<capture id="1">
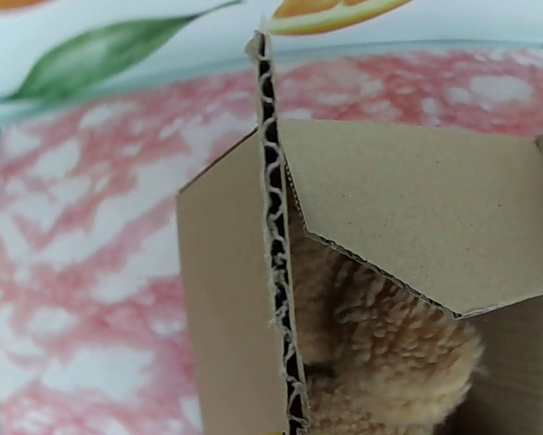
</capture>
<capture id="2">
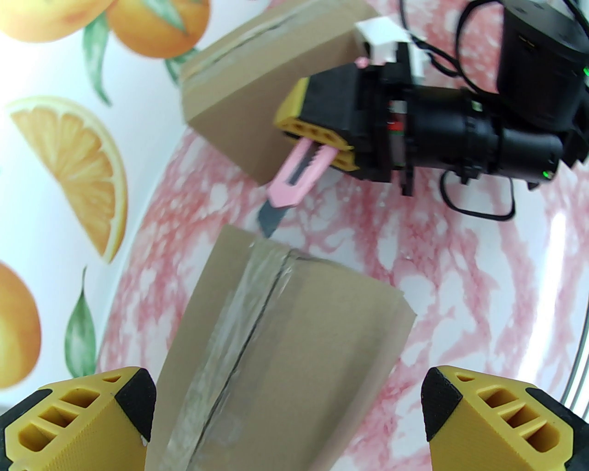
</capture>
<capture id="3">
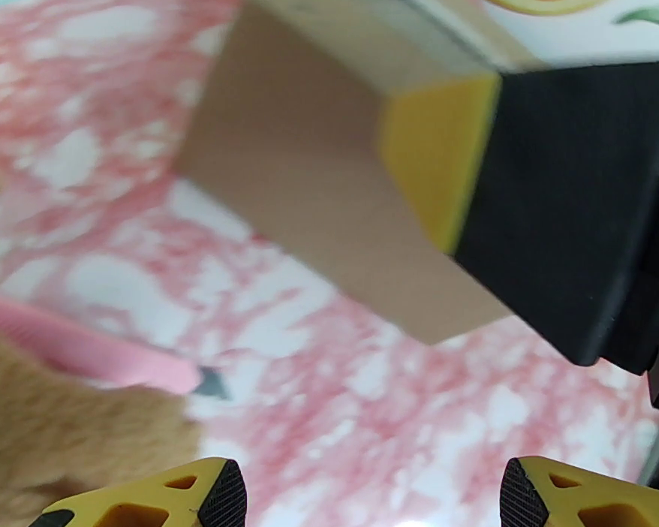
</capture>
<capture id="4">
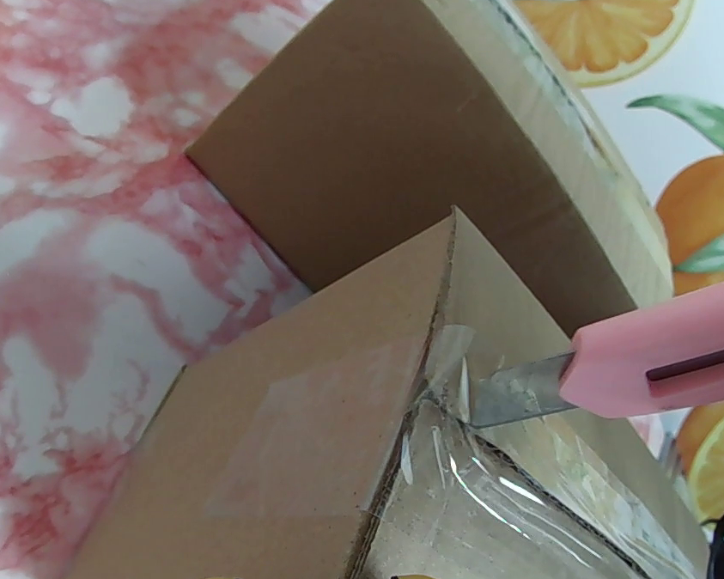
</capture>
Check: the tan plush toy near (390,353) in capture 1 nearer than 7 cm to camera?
no
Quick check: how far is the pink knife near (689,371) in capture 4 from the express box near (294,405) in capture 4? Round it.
10 cm
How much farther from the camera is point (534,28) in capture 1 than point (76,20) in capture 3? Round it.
13 cm
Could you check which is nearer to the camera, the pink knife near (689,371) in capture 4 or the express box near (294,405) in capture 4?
the pink knife
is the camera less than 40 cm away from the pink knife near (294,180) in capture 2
yes
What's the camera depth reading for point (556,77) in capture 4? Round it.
27 cm
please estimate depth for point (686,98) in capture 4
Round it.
64 cm
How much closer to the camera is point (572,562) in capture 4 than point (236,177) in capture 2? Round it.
33 cm
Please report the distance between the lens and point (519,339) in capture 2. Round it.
23 cm
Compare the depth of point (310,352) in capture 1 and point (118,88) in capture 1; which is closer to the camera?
point (310,352) in capture 1
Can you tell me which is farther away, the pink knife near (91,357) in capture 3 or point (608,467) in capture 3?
point (608,467) in capture 3
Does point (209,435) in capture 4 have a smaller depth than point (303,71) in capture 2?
yes
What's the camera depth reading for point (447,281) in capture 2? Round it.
29 cm
